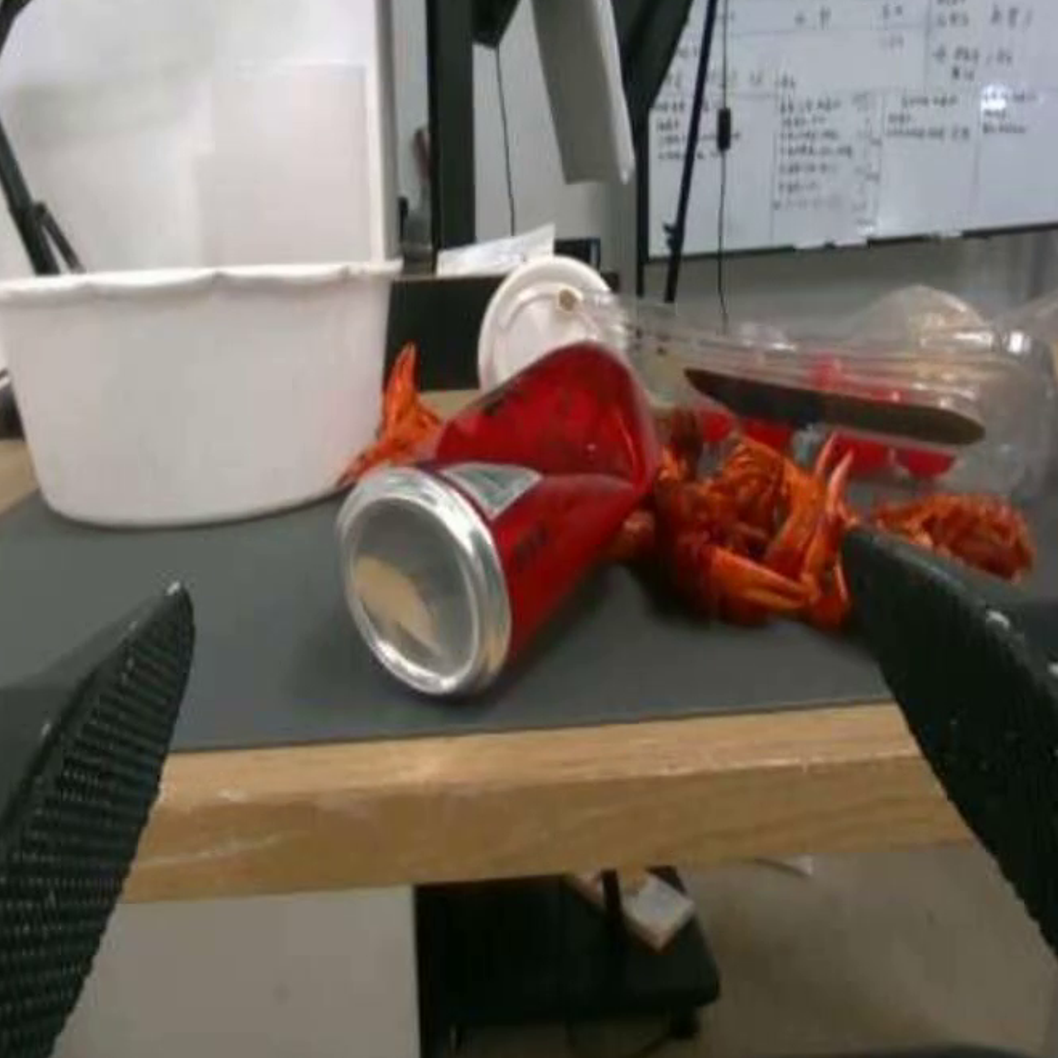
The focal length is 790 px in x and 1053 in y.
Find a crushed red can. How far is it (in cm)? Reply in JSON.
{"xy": [464, 543], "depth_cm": 20.2}
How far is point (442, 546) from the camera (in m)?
0.21
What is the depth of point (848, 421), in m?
0.32
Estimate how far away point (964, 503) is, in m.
0.26
